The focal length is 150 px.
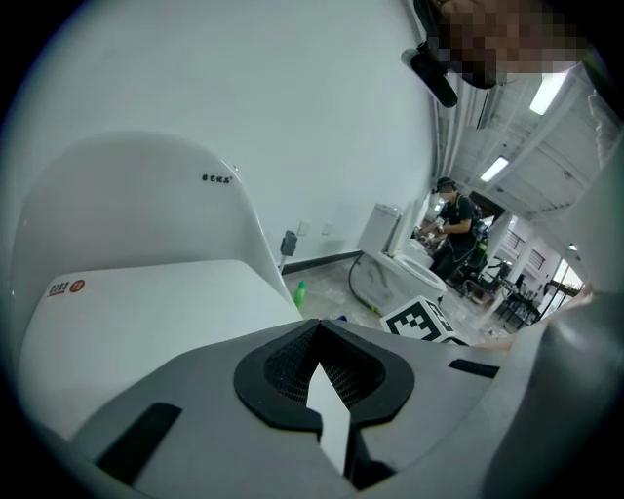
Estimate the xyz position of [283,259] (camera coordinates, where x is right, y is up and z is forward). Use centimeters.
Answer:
(-14.2, -4.7, 65.4)

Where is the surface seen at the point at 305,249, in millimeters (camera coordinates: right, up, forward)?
(-63, 2, 1015)

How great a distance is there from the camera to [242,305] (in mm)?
175

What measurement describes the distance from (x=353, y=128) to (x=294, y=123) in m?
0.432

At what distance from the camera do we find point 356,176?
3.250 ft

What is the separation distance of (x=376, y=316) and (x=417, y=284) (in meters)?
0.369

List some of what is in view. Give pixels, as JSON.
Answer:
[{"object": "lid", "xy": [145, 313]}, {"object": "person", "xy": [453, 219]}]

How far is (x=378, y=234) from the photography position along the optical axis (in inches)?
34.67

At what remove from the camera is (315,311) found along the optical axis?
0.793 m

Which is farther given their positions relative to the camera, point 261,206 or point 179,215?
point 261,206

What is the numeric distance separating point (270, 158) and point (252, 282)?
1.748ft

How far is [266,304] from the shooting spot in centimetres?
19.8

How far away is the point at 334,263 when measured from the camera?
1422 mm

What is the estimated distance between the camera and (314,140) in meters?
0.615

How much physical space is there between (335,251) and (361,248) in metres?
0.401

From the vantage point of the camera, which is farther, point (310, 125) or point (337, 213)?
point (337, 213)

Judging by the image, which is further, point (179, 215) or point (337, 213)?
point (337, 213)

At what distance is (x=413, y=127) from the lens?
122.7 centimetres
